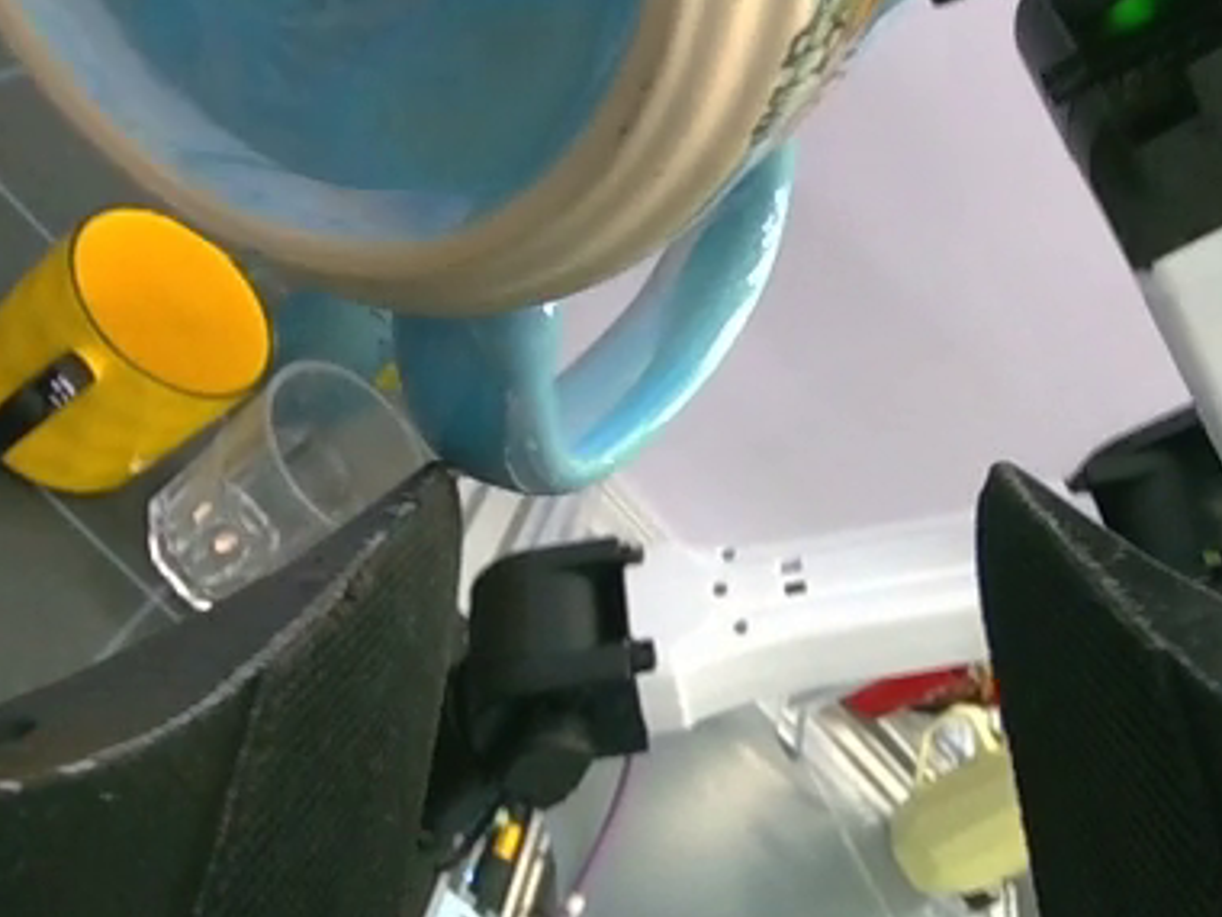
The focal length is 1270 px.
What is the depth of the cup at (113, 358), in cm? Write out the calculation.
True size ≈ 8.3 cm
Endpoints: (28, 273), (192, 437)
Apparent size = √((192 − 28)² + (437 − 273)²) = 232 px
Distance = focal length × true size / apparent size = 1270 × 8.3 / 232 = 45.4 cm
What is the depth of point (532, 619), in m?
0.493
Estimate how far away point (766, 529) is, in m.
0.861
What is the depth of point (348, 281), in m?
0.114
